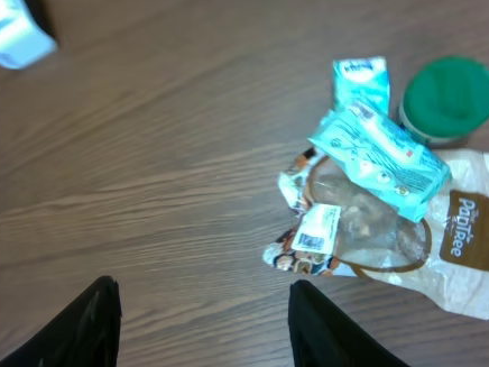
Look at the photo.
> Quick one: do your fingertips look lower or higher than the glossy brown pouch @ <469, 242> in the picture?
lower
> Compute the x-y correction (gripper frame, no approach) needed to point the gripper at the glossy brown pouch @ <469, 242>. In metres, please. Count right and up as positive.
[0.233, -0.132]
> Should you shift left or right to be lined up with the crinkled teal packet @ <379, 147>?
right
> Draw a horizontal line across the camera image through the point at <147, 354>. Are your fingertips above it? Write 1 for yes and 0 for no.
1
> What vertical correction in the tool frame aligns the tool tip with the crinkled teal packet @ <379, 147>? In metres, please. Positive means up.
-0.056
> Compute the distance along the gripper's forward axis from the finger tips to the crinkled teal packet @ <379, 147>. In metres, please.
0.242
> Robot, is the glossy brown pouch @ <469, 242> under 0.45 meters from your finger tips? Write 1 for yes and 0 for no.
1
